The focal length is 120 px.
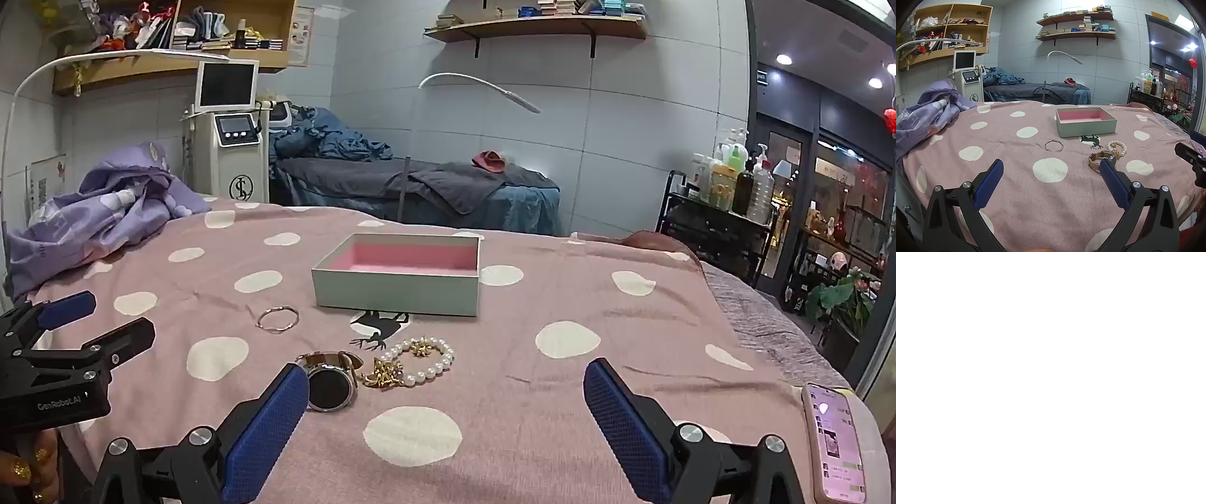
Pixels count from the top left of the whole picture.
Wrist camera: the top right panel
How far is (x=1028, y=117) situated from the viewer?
50.0 centimetres

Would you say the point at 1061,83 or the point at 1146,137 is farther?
the point at 1061,83

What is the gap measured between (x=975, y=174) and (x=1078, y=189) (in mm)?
196

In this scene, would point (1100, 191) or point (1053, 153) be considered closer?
point (1100, 191)

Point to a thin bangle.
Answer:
[1054,146]

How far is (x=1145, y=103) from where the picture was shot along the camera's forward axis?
0.79 metres

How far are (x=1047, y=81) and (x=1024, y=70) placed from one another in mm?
573

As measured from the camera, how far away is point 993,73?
1687 mm

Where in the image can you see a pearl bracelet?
[1118, 146]

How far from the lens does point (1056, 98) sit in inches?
41.85

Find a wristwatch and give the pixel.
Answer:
(1097, 160)

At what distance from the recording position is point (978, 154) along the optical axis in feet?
0.80

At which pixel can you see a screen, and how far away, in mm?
(968,75), 1115 mm

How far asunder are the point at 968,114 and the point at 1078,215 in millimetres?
591

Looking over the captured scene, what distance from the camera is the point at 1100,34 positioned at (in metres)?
1.06

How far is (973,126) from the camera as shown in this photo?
0.38m

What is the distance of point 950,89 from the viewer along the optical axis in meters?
0.37

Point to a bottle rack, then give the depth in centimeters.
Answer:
[1146, 98], 76.9 centimeters

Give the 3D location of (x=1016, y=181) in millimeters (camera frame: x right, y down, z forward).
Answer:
(-62, 103, 192)

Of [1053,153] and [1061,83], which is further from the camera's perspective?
[1061,83]

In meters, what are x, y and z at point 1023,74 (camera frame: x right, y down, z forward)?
(-0.530, -0.976, 2.107)

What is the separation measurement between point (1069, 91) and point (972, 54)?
1.40 metres

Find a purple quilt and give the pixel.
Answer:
(929, 116)
